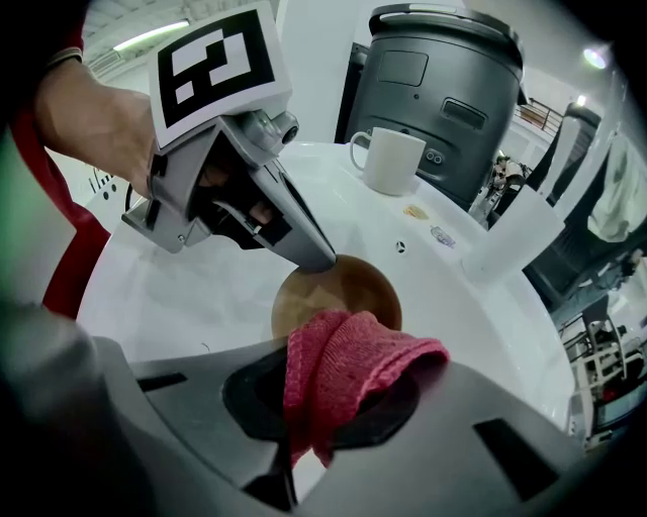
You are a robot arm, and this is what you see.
<question>Is the brown bowl seen at x=349, y=289 in excess of 11 cm from the lens?</question>
<answer>yes</answer>
<question>Is the white mug seen at x=390, y=160 in excess of 50 cm from the lens?</question>
<answer>no</answer>
<question>Is the spot at x=195, y=182 in excess of 2.7 cm from the lens?</question>
<answer>yes</answer>
<question>Is the spot at x=417, y=290 in excess of 14 cm from the lens?</question>
<answer>yes</answer>
<question>Is the spot at x=229, y=291 in excess of 40 cm from the lens?</question>
<answer>no</answer>
<question>Is the spot at x=249, y=323 in excess of 31 cm from the lens?</question>
<answer>no</answer>
